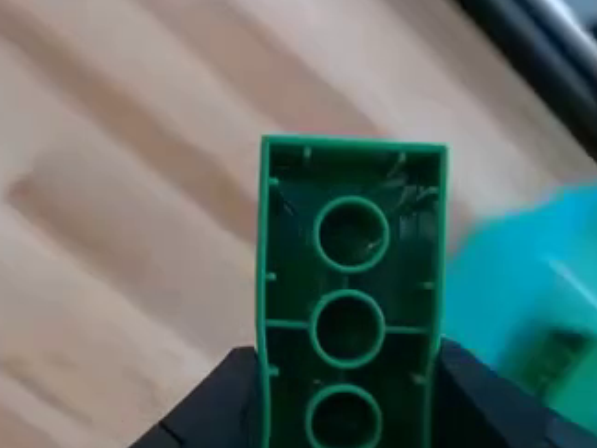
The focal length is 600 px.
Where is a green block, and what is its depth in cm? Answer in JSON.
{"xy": [352, 190], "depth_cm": 10.3}
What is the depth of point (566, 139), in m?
0.286
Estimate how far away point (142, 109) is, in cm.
22.5
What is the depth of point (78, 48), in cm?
21.8
